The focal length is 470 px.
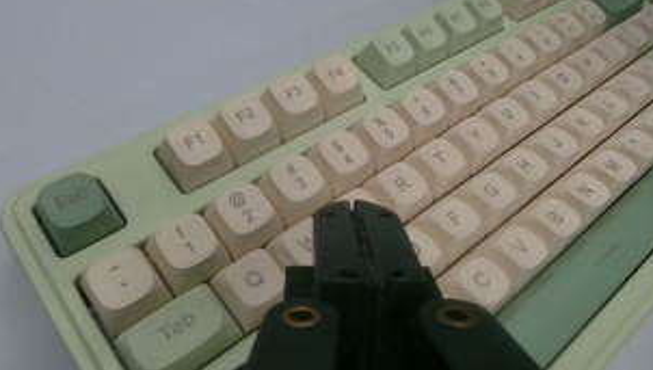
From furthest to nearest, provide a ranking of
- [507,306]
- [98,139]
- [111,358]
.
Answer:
1. [98,139]
2. [507,306]
3. [111,358]

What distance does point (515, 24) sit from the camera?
222 millimetres

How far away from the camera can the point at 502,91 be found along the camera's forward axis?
18.9 centimetres

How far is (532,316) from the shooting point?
132 millimetres

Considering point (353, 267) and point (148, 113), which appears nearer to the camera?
point (353, 267)

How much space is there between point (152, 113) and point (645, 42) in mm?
223

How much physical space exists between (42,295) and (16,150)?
8.8 centimetres

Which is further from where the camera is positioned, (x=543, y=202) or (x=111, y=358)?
(x=543, y=202)

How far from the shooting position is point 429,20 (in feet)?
0.639

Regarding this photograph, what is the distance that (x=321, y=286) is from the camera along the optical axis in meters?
0.077

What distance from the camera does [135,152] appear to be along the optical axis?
145 mm

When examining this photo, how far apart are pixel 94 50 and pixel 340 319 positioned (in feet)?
0.651

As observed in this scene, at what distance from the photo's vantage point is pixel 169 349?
0.109 metres

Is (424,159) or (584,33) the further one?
(584,33)

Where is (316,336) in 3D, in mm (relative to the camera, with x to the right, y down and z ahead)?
(-1, 22, 66)

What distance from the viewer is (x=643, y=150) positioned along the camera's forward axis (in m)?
0.179

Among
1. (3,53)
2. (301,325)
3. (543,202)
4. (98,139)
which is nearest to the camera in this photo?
(301,325)

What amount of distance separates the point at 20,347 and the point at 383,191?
12.0 centimetres

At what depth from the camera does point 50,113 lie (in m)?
0.191

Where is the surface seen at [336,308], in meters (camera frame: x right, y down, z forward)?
(0.002, 0.020, 0.076)

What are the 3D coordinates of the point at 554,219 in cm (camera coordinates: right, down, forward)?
(7.3, 1.1, 15.3)

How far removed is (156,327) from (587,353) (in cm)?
11.8

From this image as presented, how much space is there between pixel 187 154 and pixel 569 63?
16.4 centimetres
